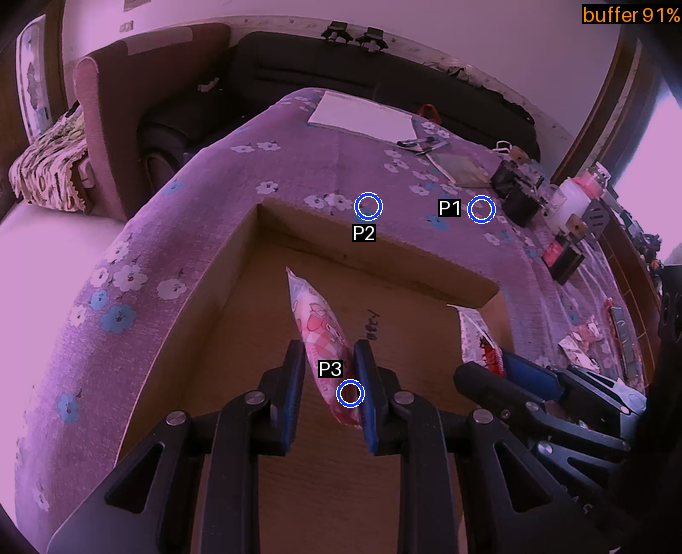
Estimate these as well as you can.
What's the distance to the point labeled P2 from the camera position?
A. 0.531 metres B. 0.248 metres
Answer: B
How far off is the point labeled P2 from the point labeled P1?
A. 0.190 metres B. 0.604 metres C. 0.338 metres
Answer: A
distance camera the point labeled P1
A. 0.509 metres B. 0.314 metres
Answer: B
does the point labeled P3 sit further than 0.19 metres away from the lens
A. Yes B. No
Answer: B
